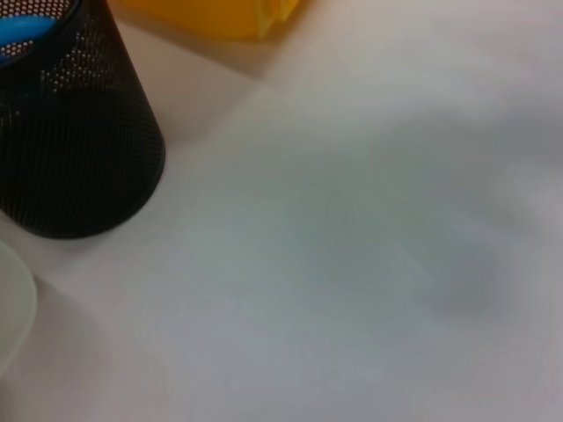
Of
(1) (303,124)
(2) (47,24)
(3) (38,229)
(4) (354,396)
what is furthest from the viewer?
(1) (303,124)

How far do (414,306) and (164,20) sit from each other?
199 mm

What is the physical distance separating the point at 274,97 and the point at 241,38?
0.043 m

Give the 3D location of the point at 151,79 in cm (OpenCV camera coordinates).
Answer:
(-6.4, -6.9, 27.8)

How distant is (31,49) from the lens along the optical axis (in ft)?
0.495

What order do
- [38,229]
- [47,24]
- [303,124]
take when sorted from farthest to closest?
1. [303,124]
2. [38,229]
3. [47,24]

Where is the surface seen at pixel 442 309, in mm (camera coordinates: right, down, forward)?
(67, 39, 218)

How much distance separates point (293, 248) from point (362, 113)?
7.9cm

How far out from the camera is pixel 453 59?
274 mm

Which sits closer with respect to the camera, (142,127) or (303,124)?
(142,127)

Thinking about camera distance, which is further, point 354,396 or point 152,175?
point 152,175

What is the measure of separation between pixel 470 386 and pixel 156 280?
0.434 ft

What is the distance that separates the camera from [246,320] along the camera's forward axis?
220 mm

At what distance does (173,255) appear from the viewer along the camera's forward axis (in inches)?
9.22

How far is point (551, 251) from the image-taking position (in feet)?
0.744

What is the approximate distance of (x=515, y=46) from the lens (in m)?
0.276

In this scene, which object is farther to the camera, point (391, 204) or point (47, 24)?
point (391, 204)

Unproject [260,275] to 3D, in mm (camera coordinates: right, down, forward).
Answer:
(-6, 27, 228)

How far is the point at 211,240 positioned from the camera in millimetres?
236

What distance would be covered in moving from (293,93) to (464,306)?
0.425ft

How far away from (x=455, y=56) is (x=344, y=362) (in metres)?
0.166

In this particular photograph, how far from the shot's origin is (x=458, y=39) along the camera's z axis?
0.918ft

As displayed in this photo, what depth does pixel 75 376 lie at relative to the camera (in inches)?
8.41
